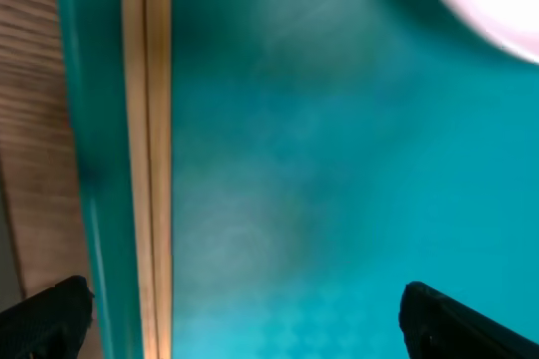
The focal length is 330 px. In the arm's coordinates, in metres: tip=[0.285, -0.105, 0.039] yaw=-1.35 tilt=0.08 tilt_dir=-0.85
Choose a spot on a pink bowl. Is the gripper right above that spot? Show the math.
Pink bowl: at (520, 25)
Where the gripper would land: (237, 216)
Gap right in the picture: about 0.085 m
Gap up in the picture: about 0.074 m
Picture right, in the arm's axes = (cos(yaw), sin(yaw)) = (cos(-1.35), sin(-1.35)) = (0.219, -0.976)
Picture up, in the arm's axes = (-sin(yaw), cos(yaw)) = (0.976, 0.219)
Move = gap right * picture right + gap up * picture up = 0.085 * (0.219, -0.976) + 0.074 * (0.976, 0.219) = (0.091, -0.067) m
New position = tip + move = (0.285, -0.105) + (0.091, -0.067) = (0.376, -0.172) m
Distance to move = sqrt(0.091^2 + (-0.067)^2) = 0.113 m
Lined up (within 0.02 m)? 0.113 >= 0.02, so no
